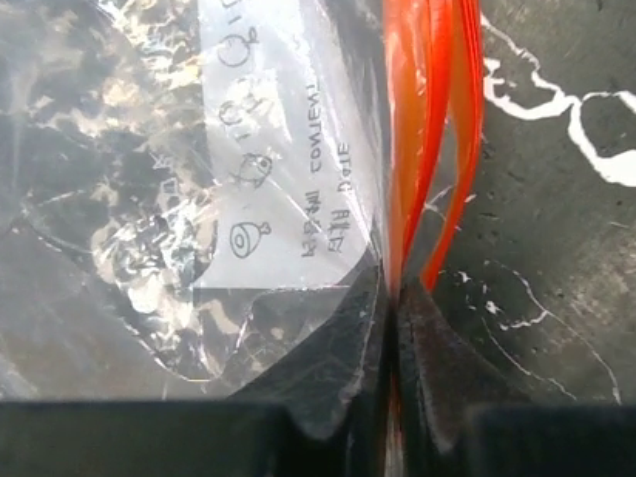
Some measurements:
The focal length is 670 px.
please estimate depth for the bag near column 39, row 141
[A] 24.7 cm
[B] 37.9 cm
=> A
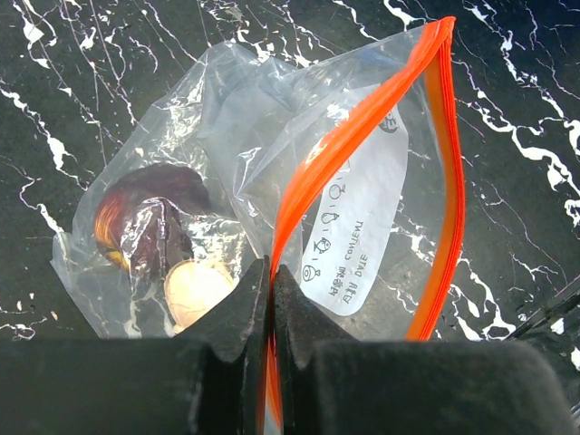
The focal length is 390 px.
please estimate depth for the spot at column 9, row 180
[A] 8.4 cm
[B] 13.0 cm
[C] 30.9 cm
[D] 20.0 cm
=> C
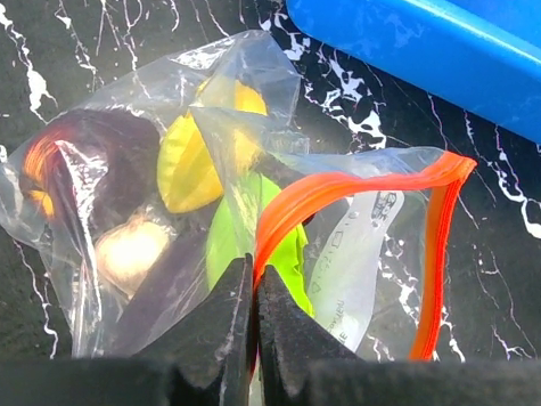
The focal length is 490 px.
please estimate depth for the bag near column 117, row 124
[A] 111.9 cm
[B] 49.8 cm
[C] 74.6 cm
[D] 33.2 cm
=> D
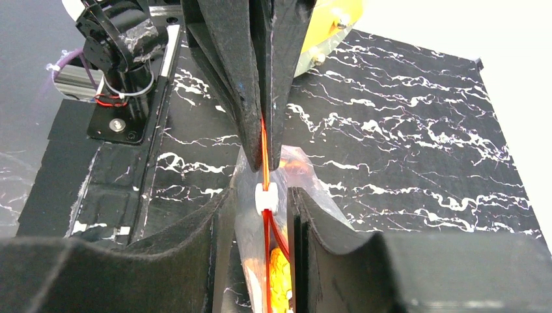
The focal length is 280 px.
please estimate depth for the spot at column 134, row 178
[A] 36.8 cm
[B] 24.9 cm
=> A
